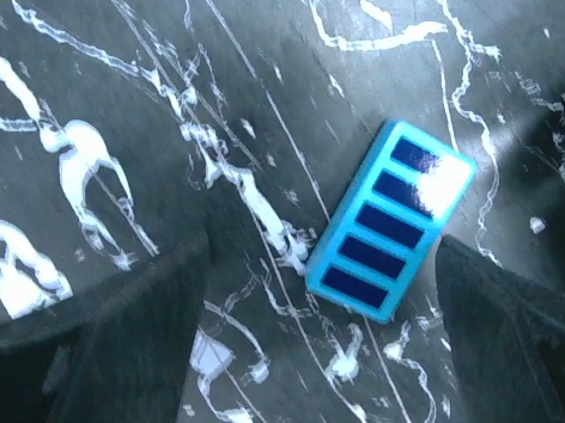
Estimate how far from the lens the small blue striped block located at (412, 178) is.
Around 14.1 cm

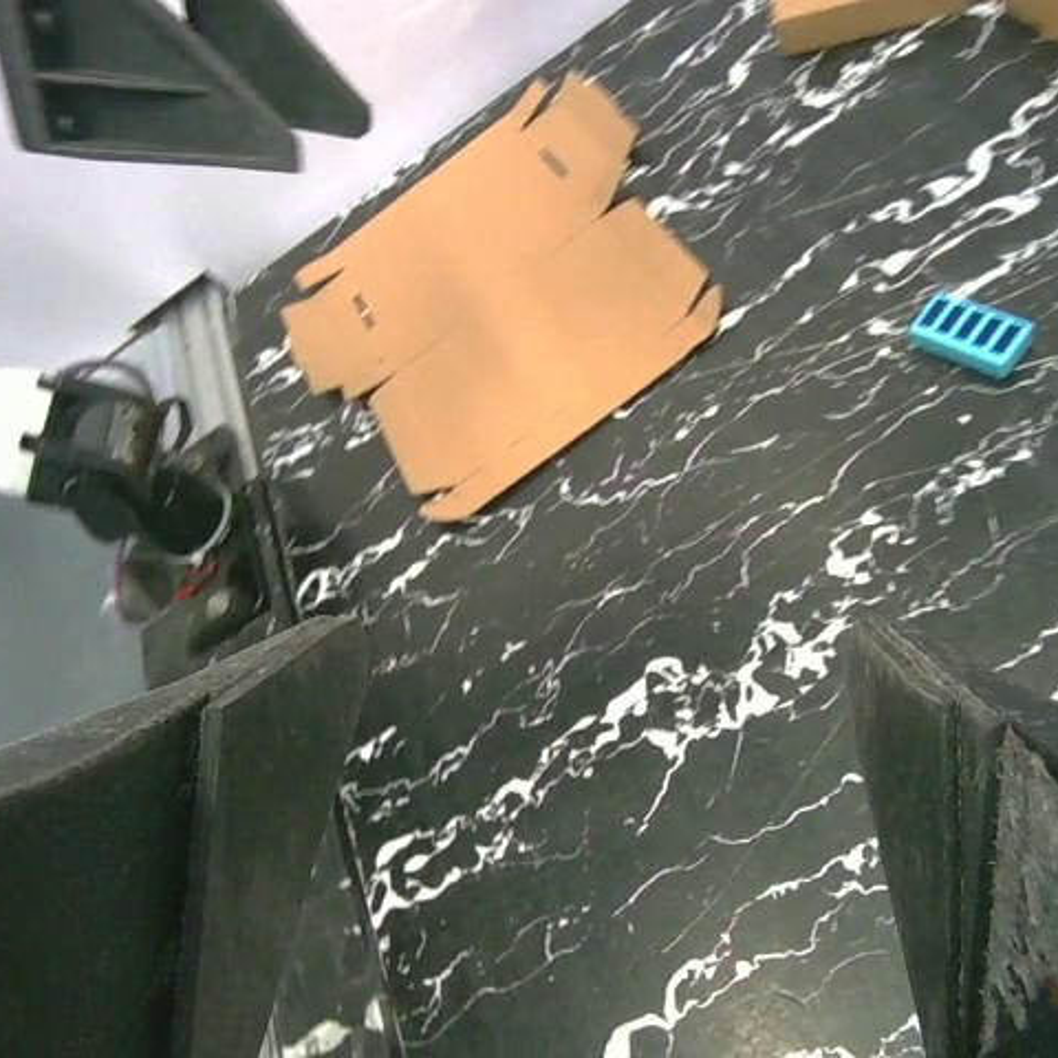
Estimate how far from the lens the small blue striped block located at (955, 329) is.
Around 46.9 cm

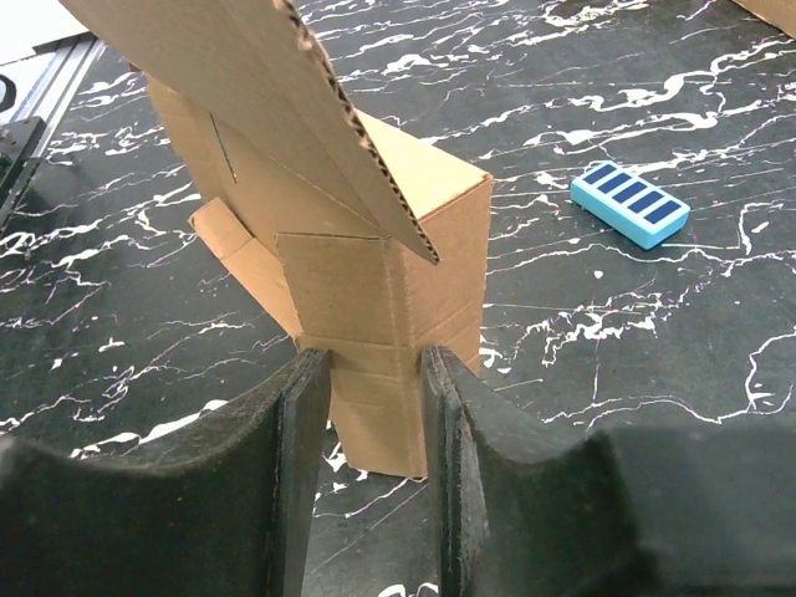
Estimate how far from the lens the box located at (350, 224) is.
Around 11.6 cm

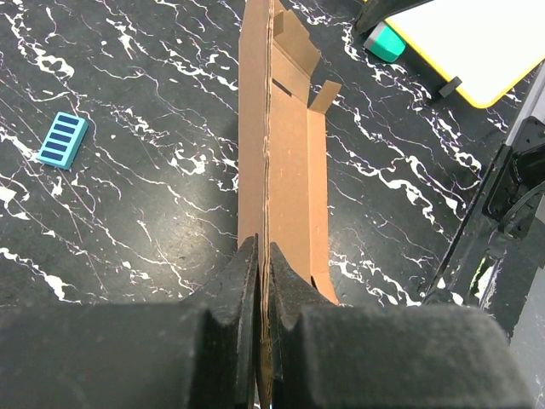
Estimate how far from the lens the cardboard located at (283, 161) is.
Around 32.9 cm

